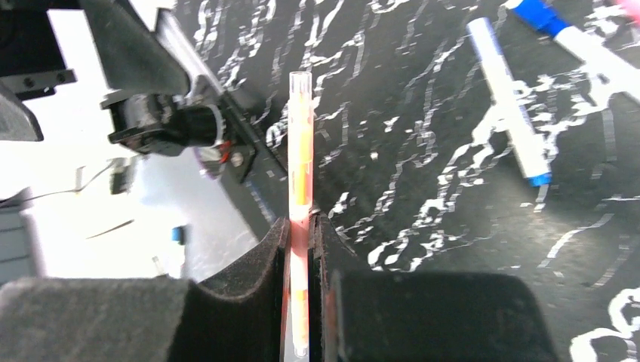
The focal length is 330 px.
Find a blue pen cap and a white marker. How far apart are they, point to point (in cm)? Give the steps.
Blue pen cap: at (540, 180), depth: about 21.6 cm
White marker: at (527, 143), depth: about 21.8 cm
Offset across the image: about 2.6 cm
Depth offset = 21.8 - 21.6 = 0.2 cm
Distance = sqrt(offset across the image^2 + depth offset^2) = sqrt(2.6^2 + 0.2^2) = 2.6 cm
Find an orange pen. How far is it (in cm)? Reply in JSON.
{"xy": [300, 108], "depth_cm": 11.8}
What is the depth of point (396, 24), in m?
0.28
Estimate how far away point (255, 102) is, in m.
0.44
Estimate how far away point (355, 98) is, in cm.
32.0
